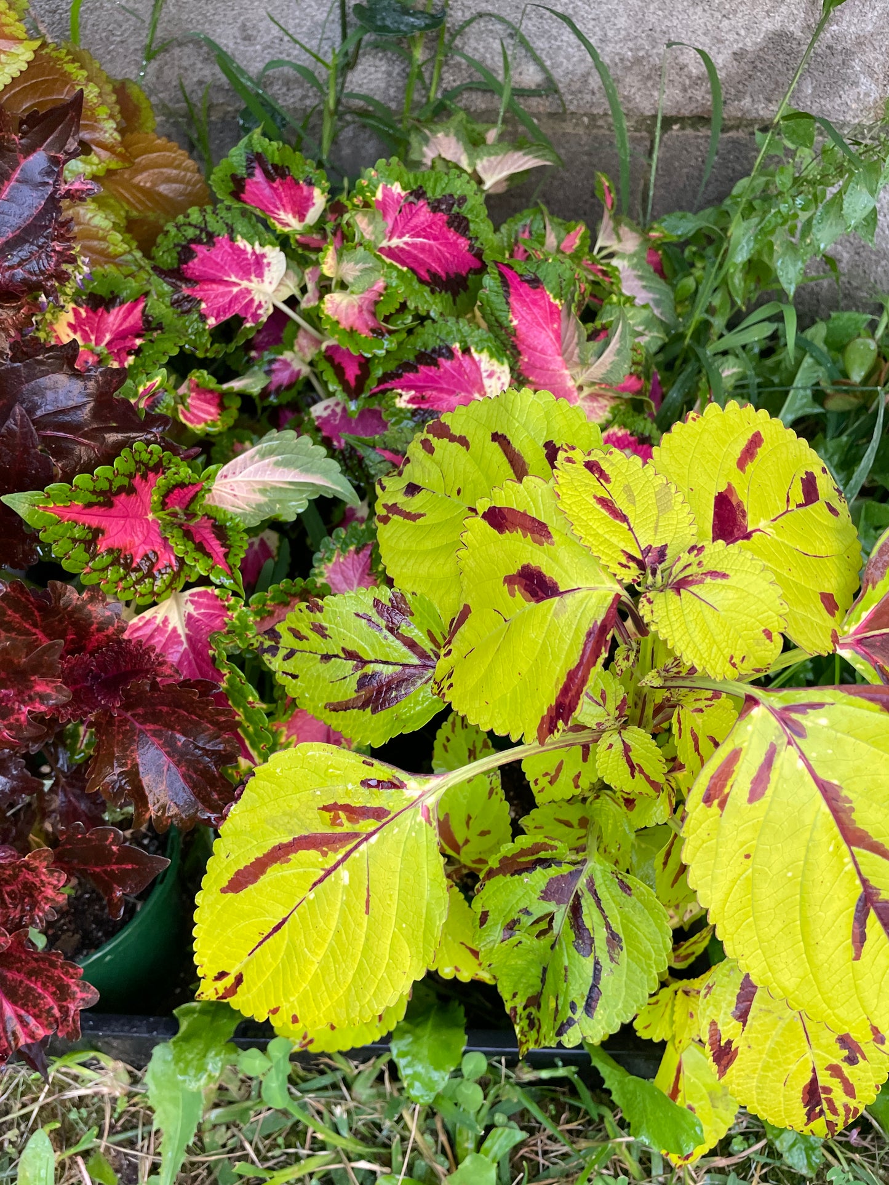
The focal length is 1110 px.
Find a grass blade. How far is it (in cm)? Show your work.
Pixel: (611, 103)
Edge pixels: (554, 8), (627, 212)
Span in the image = √((627 - 554)² + (212 - 8)²) = 217 px
True span ≈ 12.7 cm
Distance = focal length · true span / span in the image = 1110 · 12.7 / 217 = 65.0 cm
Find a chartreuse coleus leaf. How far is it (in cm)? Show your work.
Pixel: (323, 891)
Edge pixels: (273, 1019), (370, 759)
Span in the image = √((370 - 273)² + (1019 - 759)²) = 278 px
True span ≈ 10.1 cm
Distance = focal length · true span / span in the image = 1110 · 10.1 / 278 = 40.3 cm
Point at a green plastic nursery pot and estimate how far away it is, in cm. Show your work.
Pixel: (144, 946)
Edge pixels: (112, 1010), (179, 837)
Span in the image = √((179 - 112)² + (1010 - 837)²) = 186 px
True span ≈ 9.9 cm
Distance = focal length · true span / span in the image = 1110 · 9.9 / 186 = 59.1 cm
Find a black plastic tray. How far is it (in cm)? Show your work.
Pixel: (482, 1040)
Edge pixels: (55, 1040), (662, 1050)
Span in the image = √((662 - 55)² + (1050 - 1040)²) = 607 px
True span ≈ 31.6 cm
Distance = focal length · true span / span in the image = 1110 · 31.6 / 607 = 57.8 cm
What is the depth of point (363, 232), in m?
0.575
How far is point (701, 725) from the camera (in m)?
0.437
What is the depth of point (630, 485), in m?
0.394
